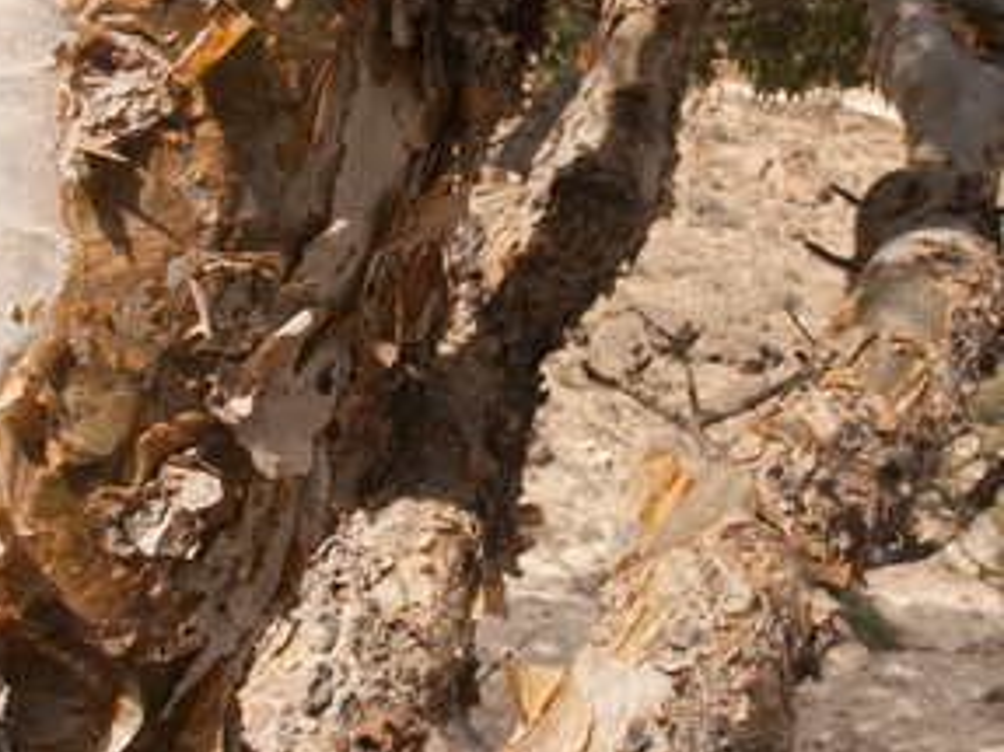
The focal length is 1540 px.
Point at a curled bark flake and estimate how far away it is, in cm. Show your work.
Position in the image: (117, 92)
Endpoints: (92, 155), (138, 36)
Apparent size = √((138 − 92)² + (155 − 36)²) = 128 px
Physical size ≈ 5.0 cm
Distance = focal length × physical size / apparent size = 1540 × 5.0 / 128 = 60.2 cm
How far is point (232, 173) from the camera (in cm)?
61.9
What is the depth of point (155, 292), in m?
0.62
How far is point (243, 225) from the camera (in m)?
0.62
